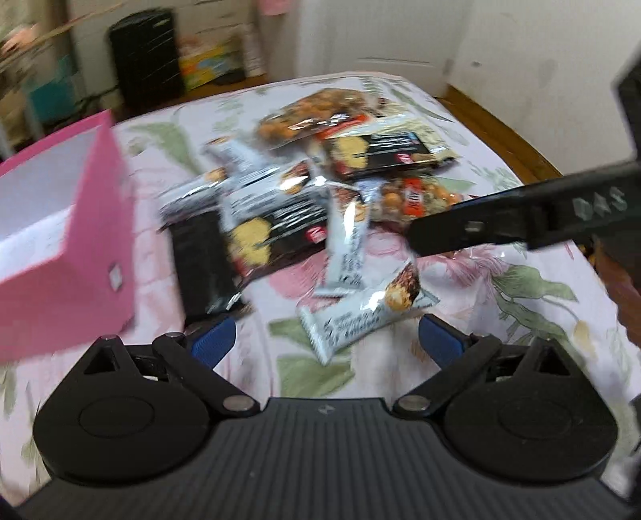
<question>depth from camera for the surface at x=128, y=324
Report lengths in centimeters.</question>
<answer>About 21.8 centimeters.</answer>
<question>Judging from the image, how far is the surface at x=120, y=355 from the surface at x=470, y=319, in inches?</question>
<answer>About 10.5 inches.</answer>
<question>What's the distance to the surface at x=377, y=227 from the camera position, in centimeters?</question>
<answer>About 30.3 centimeters.</answer>
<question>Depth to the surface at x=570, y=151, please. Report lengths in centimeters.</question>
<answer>About 102.9 centimeters.</answer>
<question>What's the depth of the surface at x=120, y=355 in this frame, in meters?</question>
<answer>About 0.071 meters.</answer>
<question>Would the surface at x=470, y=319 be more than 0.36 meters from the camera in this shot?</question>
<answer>No.</answer>
